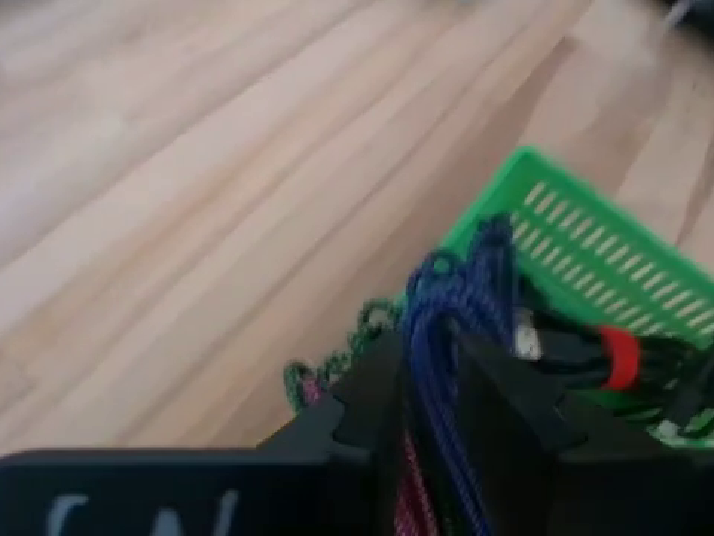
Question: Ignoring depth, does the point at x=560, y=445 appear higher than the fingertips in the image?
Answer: no

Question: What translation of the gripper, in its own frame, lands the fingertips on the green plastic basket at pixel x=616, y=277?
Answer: right: 10.1 cm; down: 2.8 cm; forward: 12.6 cm

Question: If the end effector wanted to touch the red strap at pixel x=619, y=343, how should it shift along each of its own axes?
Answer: right: 8.7 cm; down: 4.3 cm; forward: 8.6 cm

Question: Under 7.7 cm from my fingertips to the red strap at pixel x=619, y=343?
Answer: no

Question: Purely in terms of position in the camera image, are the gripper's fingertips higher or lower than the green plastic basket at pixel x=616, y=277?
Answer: lower

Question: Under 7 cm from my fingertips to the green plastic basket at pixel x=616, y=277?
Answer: no

